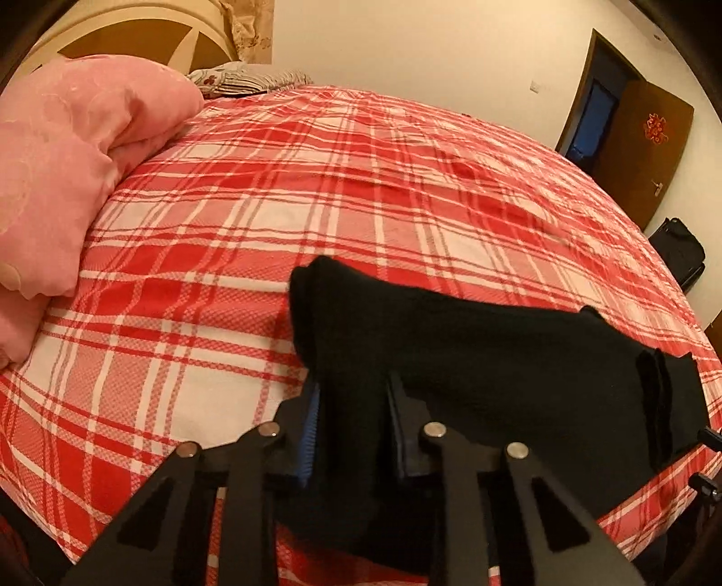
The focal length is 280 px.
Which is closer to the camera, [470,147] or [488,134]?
[470,147]

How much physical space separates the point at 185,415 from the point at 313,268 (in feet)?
0.321

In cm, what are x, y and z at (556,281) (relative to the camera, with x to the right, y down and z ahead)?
(20.9, -2.7, 22.6)

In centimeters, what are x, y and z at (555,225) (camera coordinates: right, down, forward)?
(31.1, -12.6, 32.5)

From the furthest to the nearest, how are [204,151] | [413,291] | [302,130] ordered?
[302,130], [204,151], [413,291]

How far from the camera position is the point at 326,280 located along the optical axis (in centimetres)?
12.4

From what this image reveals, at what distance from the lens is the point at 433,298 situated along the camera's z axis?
0.152 meters

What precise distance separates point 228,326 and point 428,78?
2206 mm

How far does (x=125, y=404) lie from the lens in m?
0.106

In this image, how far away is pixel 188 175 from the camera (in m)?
0.248

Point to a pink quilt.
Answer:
(68, 149)

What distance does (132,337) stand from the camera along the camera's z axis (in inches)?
5.00

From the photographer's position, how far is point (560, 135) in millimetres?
1601

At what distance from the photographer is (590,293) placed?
0.230m

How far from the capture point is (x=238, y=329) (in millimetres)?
144

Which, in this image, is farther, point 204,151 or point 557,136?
point 557,136

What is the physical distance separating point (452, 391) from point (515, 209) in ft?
0.963

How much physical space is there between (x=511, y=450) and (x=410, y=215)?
0.224m
